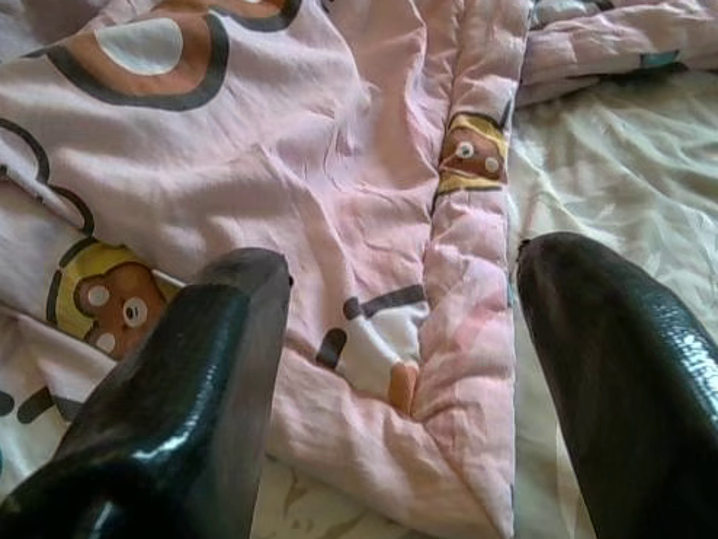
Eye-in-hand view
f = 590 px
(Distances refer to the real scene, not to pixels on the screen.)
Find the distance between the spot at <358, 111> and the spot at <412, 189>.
Roughly 6 centimetres
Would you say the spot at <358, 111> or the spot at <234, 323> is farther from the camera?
The spot at <358, 111>
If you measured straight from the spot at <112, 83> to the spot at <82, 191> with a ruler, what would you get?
Roughly 6 centimetres
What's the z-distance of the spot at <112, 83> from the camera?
Roughly 29 centimetres
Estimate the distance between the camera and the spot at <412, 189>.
Roughly 33 centimetres
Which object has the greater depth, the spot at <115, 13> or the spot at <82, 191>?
The spot at <115, 13>
